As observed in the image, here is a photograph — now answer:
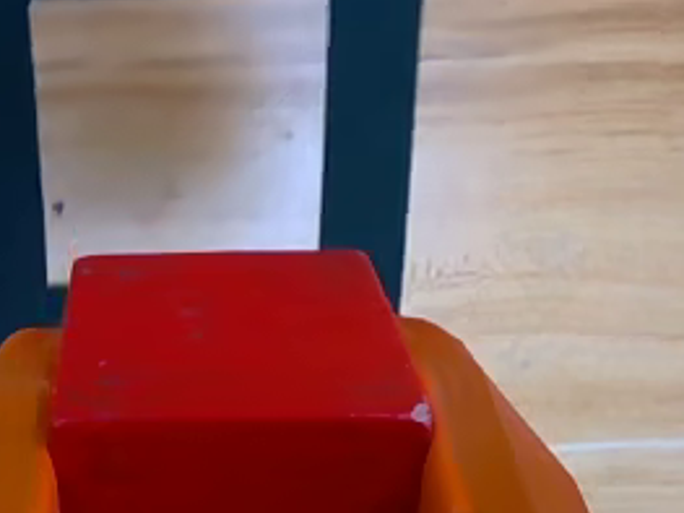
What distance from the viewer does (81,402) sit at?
0.107 metres

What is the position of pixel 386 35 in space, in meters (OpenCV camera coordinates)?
(0.008, -0.047, 0.225)

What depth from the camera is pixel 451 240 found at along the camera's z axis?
24.3 centimetres

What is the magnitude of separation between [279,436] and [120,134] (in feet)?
0.412

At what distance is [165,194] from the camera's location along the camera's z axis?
0.225 meters

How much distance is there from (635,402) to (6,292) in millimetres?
156

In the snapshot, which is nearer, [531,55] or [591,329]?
[531,55]

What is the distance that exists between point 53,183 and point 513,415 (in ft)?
0.432

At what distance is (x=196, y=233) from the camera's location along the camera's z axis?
0.230 metres

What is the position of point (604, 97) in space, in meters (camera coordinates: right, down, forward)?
(0.056, -0.035, 0.239)

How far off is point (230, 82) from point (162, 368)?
0.387ft

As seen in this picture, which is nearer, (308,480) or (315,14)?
(308,480)

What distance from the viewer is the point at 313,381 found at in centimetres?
11.4

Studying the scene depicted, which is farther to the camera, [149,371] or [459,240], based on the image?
[459,240]

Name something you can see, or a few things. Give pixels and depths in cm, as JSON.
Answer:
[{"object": "red cube", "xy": [235, 425], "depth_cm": 10.8}, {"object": "tape rectangle", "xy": [167, 102], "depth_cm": 21.9}]

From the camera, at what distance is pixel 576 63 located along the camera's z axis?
23.6cm

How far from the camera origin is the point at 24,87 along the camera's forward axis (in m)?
0.211

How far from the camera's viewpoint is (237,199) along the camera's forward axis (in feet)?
0.752
